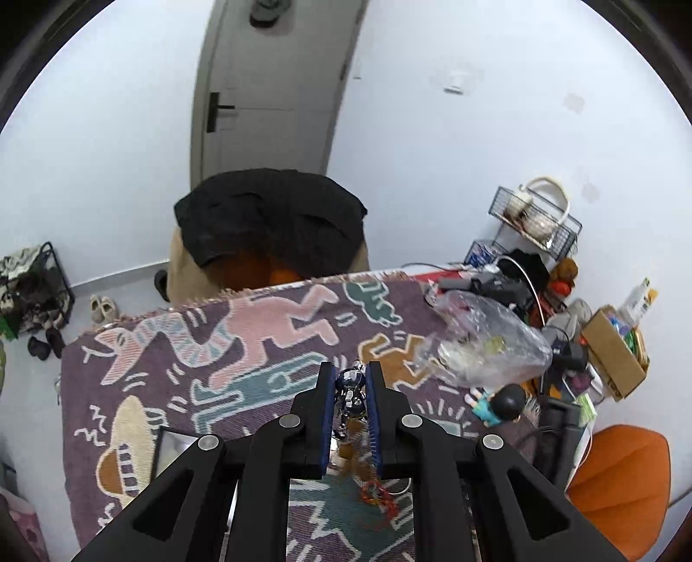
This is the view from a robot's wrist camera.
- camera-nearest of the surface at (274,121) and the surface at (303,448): the surface at (303,448)
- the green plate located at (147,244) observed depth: can't see any green plate
